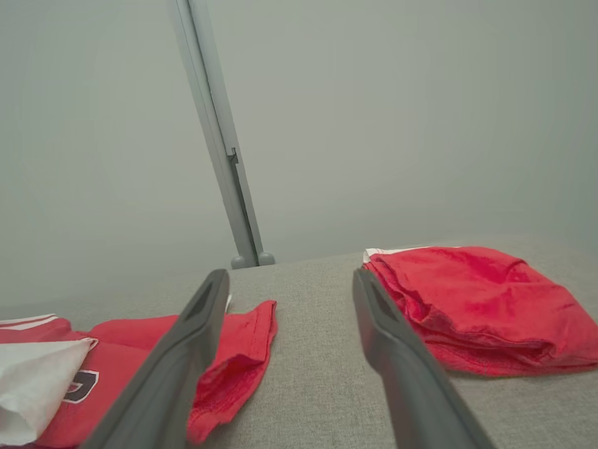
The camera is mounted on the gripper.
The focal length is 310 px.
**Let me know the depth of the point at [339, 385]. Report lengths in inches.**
8.8 in

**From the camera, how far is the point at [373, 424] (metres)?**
0.194 m

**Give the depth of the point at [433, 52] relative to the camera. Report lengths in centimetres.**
61.8 cm

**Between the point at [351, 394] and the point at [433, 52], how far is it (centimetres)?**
64.0 cm

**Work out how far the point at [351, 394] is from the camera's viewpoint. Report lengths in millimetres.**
217 mm

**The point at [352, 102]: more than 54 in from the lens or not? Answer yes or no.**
no

